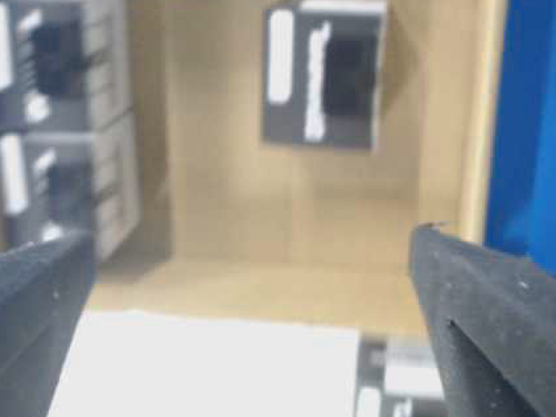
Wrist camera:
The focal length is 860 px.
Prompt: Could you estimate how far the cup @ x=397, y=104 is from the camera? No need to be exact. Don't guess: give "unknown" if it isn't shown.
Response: unknown

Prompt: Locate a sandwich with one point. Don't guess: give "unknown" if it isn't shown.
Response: unknown

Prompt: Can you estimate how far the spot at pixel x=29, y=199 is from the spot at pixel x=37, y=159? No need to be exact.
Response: around 20 mm

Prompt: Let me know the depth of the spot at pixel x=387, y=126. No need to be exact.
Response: around 409 mm

